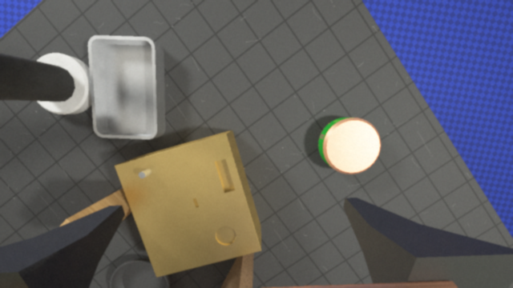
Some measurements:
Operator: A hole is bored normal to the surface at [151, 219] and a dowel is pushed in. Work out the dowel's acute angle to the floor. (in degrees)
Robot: around 90 deg
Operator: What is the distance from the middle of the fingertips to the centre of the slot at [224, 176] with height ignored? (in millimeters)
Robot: around 52 millimeters
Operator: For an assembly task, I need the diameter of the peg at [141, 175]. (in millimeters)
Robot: around 8 millimeters
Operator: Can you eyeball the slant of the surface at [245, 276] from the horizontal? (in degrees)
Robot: around 90 deg
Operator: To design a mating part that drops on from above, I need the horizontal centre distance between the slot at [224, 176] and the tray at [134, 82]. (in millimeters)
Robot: around 193 millimeters
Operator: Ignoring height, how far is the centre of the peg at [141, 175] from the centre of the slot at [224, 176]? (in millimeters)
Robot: around 103 millimeters
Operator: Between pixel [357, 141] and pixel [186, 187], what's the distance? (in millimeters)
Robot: around 252 millimeters
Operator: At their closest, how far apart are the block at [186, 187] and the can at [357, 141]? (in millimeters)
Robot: around 126 millimeters
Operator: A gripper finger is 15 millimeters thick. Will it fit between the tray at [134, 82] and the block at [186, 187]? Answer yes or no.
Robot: yes
